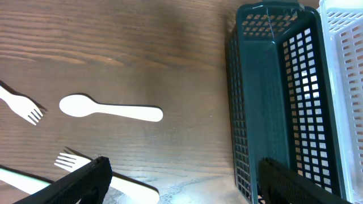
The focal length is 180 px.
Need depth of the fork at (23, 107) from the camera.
~27.6 cm
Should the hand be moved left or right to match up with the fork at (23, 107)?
left
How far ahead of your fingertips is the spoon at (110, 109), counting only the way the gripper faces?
~18.8 cm
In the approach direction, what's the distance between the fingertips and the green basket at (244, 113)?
~13.5 cm
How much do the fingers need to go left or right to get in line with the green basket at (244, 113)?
7.9 cm to the right
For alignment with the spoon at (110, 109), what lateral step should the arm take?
11.5 cm to the left
